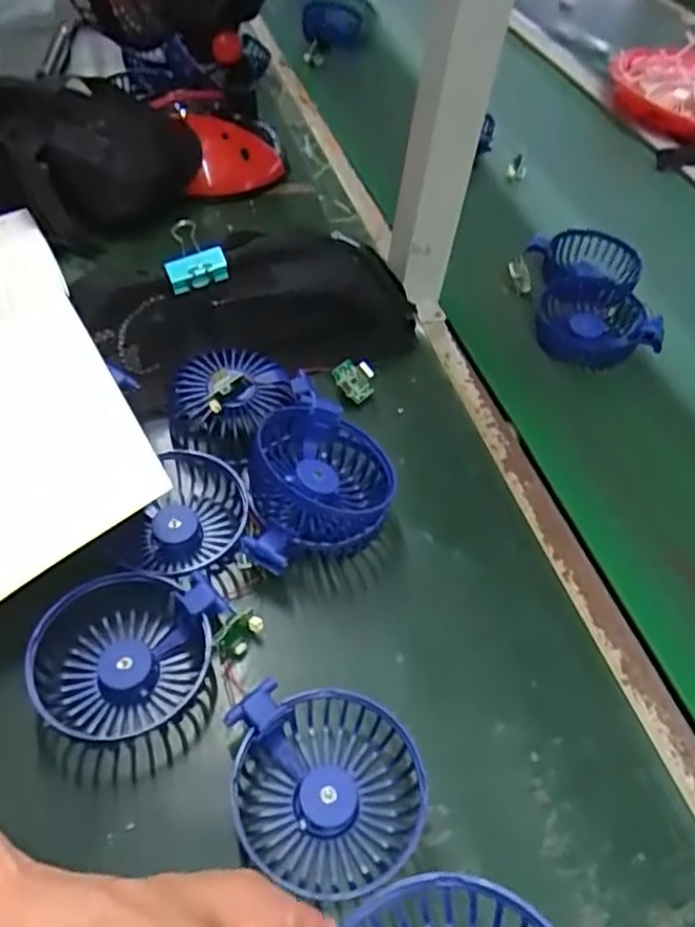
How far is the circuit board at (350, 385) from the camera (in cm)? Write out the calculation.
Opposite edges: (352, 362), (352, 403)
True size ≈ 3.1 cm
Size in the image = 403 - 362 = 41 px
Focal length ≈ 690 px
Depth = focal length * true size / size in the image = 690 * 3.1 / 41 = 52.2 cm
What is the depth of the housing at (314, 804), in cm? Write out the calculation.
Opposite edges: (324, 689), (324, 903)
True size ≈ 10.3 cm
Size in the image = 903 - 689 = 214 px
Depth = focal length * true size / size in the image = 690 * 10.3 / 214 = 33.2 cm
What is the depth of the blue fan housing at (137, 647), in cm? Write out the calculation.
Opposite edges: (24, 658), (212, 658)
True size ≈ 9.9 cm
Size in the image = 212 - 24 = 188 px
Depth = focal length * true size / size in the image = 690 * 9.9 / 188 = 36.3 cm
